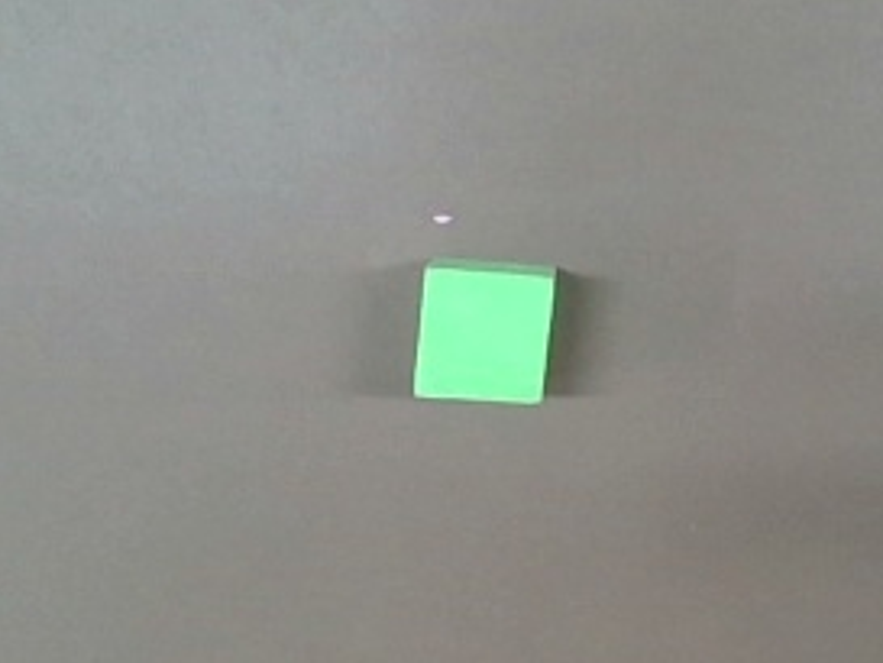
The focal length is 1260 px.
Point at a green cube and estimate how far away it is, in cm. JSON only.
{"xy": [483, 350], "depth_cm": 58.0}
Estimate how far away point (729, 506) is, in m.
0.649
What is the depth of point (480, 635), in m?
0.662
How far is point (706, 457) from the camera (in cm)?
64.5
